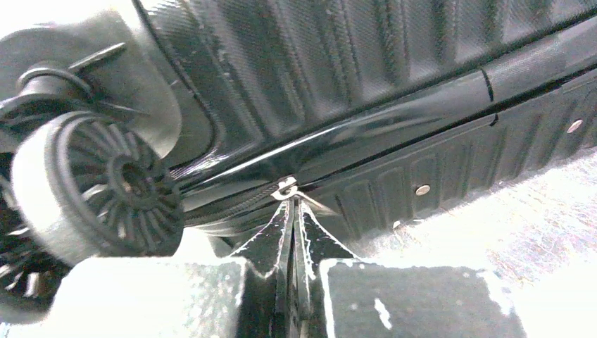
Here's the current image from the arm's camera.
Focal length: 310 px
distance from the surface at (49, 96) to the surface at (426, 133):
14.6 cm
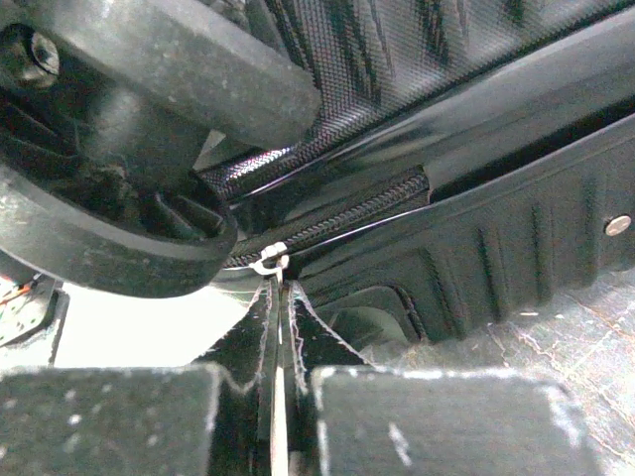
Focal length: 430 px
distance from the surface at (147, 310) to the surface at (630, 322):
32.6 cm
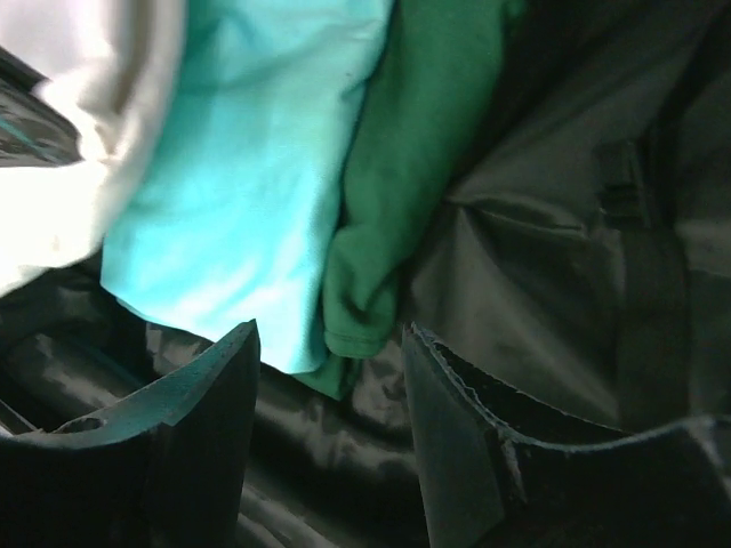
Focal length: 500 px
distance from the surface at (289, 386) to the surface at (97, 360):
12.8 cm
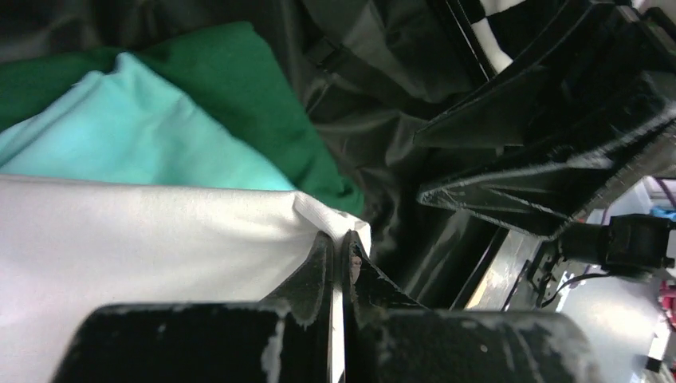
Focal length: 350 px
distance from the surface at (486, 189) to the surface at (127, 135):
20.9 cm
